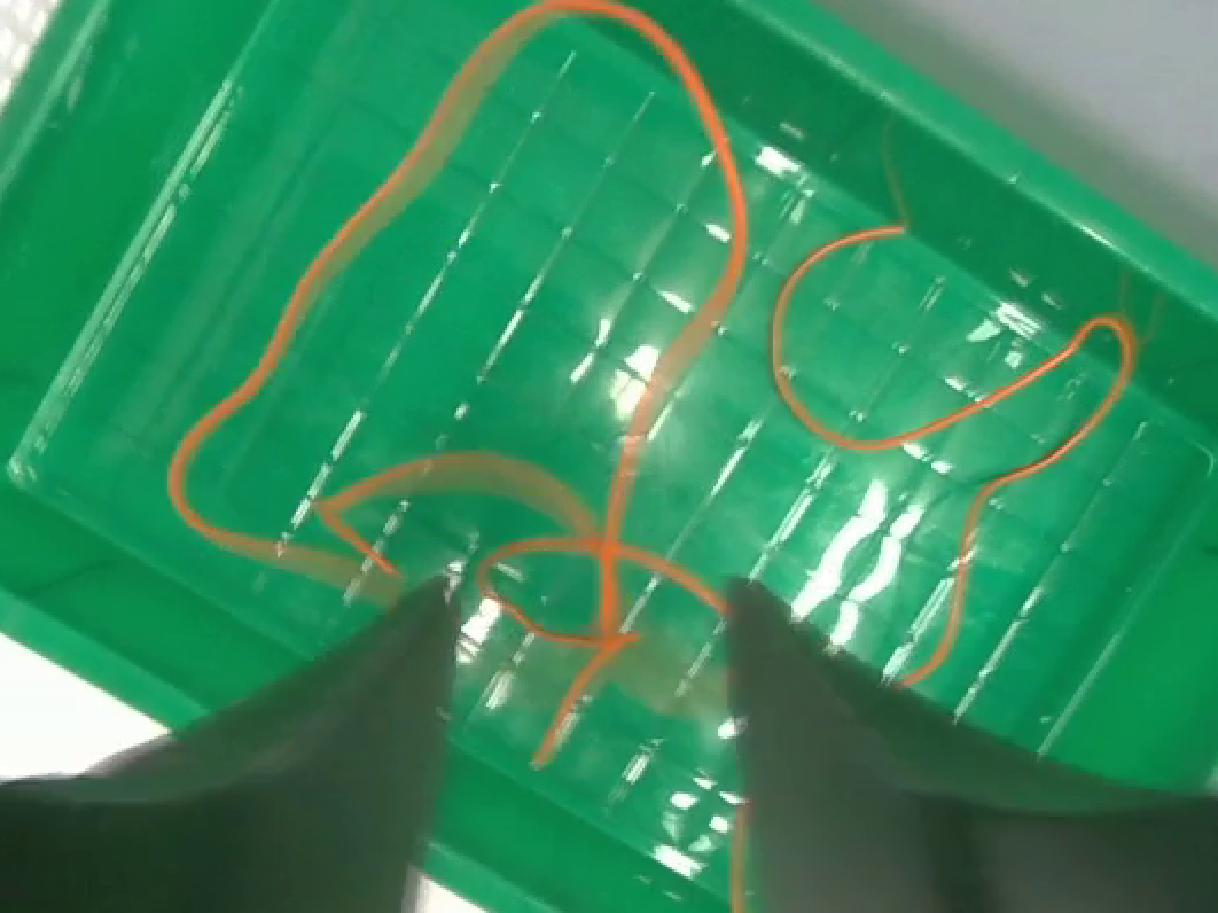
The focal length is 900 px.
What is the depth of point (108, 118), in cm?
25.2
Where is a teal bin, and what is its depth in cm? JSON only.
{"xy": [214, 104], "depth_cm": 28.7}
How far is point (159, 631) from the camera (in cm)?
25.9
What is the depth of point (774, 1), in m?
0.234
